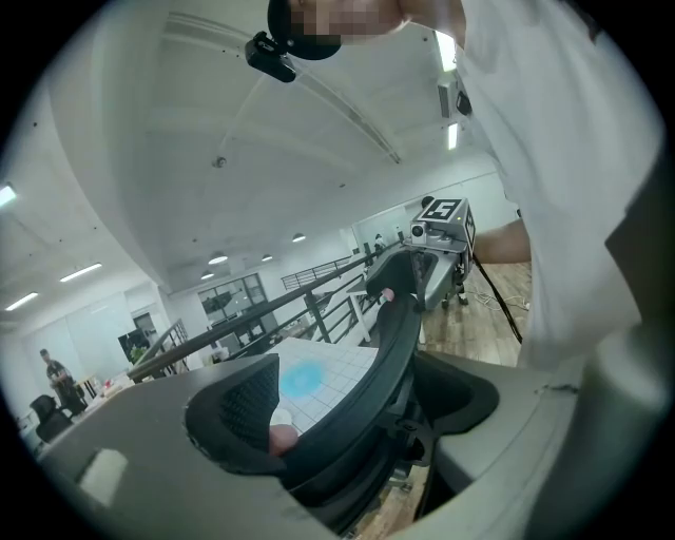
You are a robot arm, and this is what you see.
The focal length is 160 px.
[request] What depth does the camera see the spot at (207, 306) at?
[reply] Approximately 483.8 cm.
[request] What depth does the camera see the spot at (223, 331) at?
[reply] Approximately 93.4 cm.
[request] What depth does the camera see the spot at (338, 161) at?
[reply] Approximately 332.4 cm.
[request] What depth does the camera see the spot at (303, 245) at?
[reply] Approximately 598.9 cm.
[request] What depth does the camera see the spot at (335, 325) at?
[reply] Approximately 176.9 cm.
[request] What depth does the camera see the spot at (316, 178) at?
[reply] Approximately 382.1 cm.
